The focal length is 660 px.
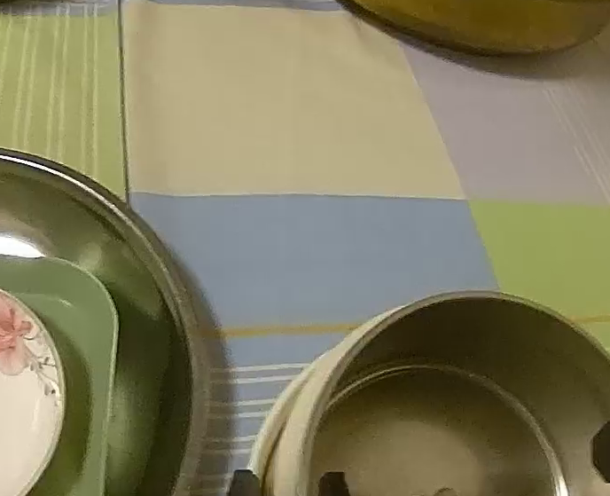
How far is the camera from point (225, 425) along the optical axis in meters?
0.247

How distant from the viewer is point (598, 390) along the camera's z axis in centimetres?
17.8

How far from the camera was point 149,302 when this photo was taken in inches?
9.77

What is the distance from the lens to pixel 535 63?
0.419 meters

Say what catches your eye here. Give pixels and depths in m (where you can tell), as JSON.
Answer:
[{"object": "cream bowl", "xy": [277, 463]}, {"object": "green square dish", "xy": [93, 331], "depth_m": 0.251}, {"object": "steel bowl", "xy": [477, 384], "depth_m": 0.198}, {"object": "checked tablecloth", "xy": [293, 137], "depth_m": 0.335}]

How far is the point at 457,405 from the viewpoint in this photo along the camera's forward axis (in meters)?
0.199

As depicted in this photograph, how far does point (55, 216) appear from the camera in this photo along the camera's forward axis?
0.845 ft

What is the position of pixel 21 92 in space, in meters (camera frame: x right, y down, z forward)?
(-0.148, -0.085, 0.322)

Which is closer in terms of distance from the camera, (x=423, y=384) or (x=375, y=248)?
(x=423, y=384)

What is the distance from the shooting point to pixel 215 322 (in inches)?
10.64

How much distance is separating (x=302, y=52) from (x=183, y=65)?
0.070m

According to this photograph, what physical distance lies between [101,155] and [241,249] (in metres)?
0.085

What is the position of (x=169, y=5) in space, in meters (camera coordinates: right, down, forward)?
(-0.080, -0.147, 0.376)

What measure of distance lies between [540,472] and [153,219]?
0.635 ft

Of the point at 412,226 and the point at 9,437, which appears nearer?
the point at 9,437

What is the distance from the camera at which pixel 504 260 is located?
319 mm

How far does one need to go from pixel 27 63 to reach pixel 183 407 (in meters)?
0.222
